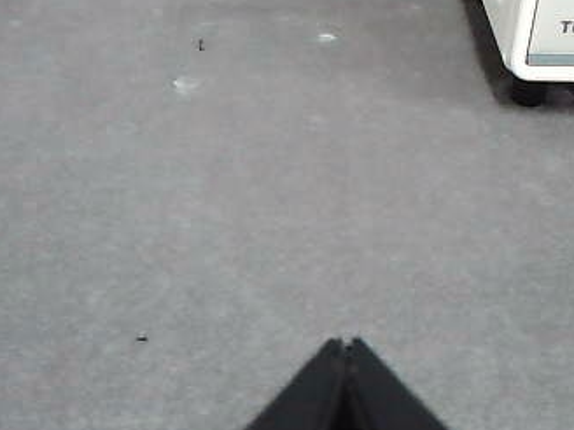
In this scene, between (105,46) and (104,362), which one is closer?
(104,362)

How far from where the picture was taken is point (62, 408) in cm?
25.8

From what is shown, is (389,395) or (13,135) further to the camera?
(13,135)

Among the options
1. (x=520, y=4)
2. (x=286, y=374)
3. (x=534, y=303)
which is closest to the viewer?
(x=286, y=374)

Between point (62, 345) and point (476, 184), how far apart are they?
0.617 feet

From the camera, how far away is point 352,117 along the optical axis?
402 millimetres

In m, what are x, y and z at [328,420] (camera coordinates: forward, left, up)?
(0.102, -0.005, -0.026)

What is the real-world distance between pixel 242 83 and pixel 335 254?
15.1 centimetres

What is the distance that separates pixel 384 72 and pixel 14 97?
19.6cm

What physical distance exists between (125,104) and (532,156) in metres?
0.207

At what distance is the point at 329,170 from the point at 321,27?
0.158m

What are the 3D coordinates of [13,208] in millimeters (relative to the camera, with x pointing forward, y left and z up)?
(343, 114, 3)

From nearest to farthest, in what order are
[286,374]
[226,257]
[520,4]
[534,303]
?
[286,374] → [534,303] → [226,257] → [520,4]

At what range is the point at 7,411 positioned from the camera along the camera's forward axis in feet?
0.847

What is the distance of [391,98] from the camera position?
0.417 metres

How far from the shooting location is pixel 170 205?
0.344 meters

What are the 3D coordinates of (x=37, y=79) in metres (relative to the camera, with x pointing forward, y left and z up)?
(0.435, 0.132, 0.072)

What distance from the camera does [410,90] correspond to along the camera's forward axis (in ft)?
1.399

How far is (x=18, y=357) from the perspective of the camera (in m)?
0.276

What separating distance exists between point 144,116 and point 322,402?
319 mm

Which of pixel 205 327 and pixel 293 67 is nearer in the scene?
pixel 205 327

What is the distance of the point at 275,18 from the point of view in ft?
1.646

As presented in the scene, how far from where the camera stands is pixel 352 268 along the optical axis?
0.310 meters
